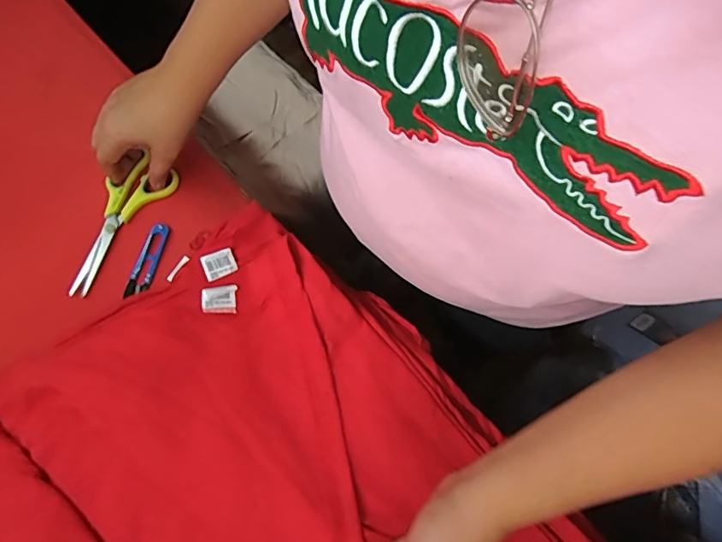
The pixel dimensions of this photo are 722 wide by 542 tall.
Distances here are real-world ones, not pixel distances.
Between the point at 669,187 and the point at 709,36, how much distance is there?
0.170ft

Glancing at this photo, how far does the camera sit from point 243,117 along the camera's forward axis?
0.814 m

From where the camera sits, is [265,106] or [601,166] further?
[265,106]

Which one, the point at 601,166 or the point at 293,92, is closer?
the point at 601,166

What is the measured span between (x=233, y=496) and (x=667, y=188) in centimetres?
39.5

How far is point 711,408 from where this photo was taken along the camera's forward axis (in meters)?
0.277

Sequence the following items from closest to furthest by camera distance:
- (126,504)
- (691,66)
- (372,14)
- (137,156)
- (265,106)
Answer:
(691,66) → (372,14) → (126,504) → (137,156) → (265,106)

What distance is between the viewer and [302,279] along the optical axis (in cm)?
47.8

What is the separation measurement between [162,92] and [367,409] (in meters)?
0.370

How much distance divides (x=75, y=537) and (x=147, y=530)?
0.056 m

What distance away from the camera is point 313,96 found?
829mm

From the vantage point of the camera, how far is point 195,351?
44.7 cm

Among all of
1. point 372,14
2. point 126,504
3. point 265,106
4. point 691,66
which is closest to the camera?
point 691,66

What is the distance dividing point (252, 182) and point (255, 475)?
1.654 ft

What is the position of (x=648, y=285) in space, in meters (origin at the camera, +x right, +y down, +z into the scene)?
(0.134, 0.007, 0.224)

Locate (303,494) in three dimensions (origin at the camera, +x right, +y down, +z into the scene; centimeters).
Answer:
(-5.1, 19.6, 42.0)

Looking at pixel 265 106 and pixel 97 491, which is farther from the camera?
pixel 265 106

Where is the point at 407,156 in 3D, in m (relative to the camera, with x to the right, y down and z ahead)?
(0.027, -0.065, 0.273)

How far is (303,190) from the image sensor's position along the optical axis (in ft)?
2.607

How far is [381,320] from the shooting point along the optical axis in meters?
0.504

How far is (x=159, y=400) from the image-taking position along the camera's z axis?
420mm

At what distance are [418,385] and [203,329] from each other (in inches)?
8.47

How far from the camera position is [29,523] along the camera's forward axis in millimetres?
404
